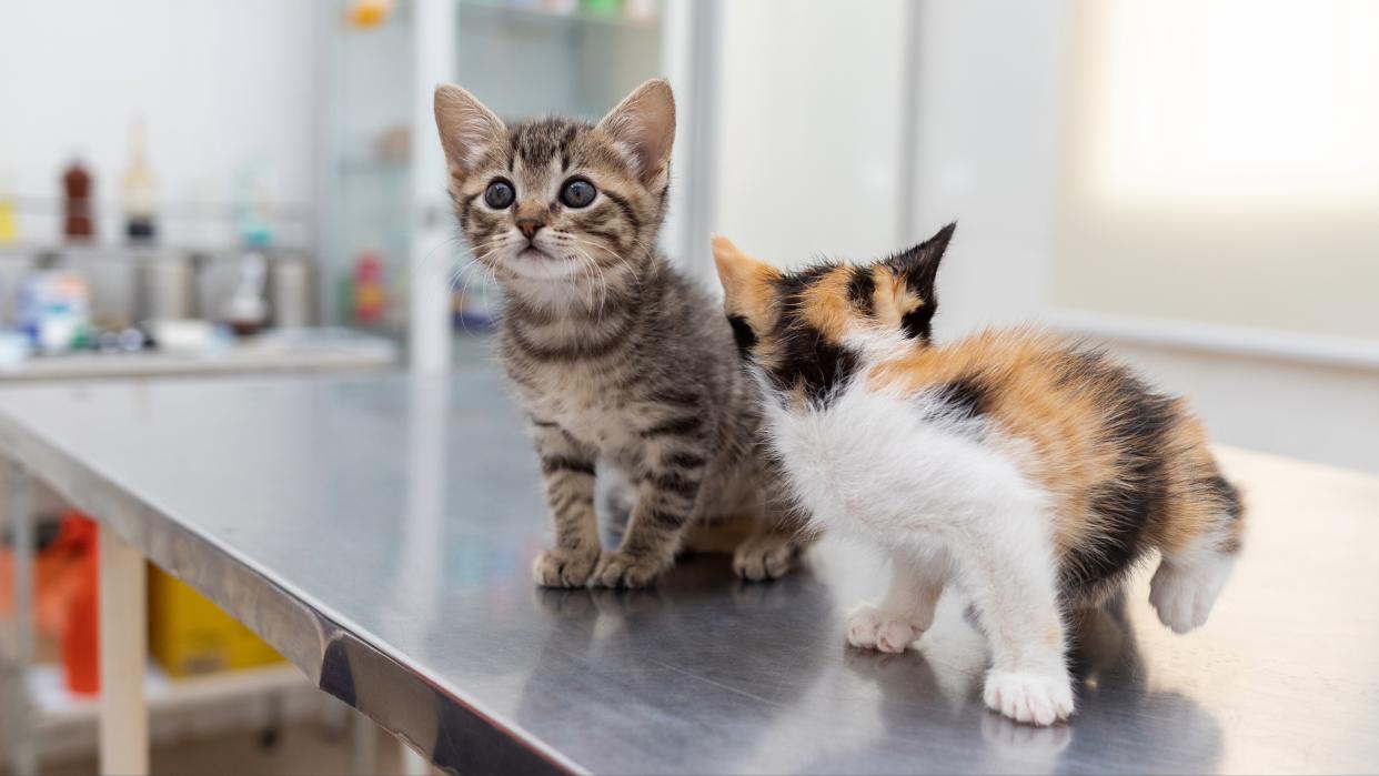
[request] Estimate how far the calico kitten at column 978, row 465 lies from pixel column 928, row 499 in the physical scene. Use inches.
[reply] It's about 0.8 in.
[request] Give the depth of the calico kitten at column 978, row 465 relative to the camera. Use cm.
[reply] Close to 56.4 cm.
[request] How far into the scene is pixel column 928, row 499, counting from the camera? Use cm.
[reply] I'd estimate 56.6 cm.
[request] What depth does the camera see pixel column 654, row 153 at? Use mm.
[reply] Roughly 663 mm from the viewpoint.
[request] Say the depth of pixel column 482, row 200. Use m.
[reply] About 0.661 m from the camera.
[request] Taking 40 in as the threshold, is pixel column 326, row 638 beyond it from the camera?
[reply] nope
